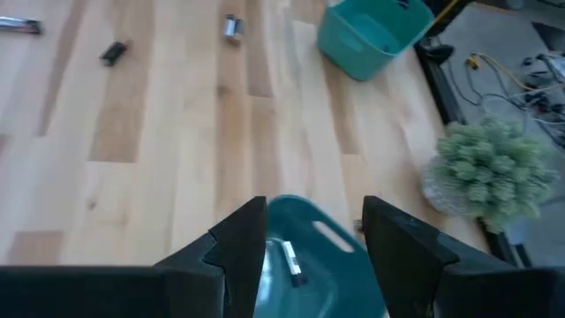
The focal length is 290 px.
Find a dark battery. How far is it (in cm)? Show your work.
Pixel: (116, 49)
Opposite edges: (104, 63), (124, 43)
Size in pixels = sqrt((124 - 104)^2 + (63 - 43)^2) = 28 px
Actual size ≈ 3.7 cm
Depth = focal length * actual size / size in pixels = 290 * 3.7 / 28 = 38.3 cm
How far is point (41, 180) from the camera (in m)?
0.283
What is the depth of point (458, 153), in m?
0.350
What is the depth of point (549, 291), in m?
0.037
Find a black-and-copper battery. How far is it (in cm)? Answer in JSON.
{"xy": [24, 26], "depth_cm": 34.0}
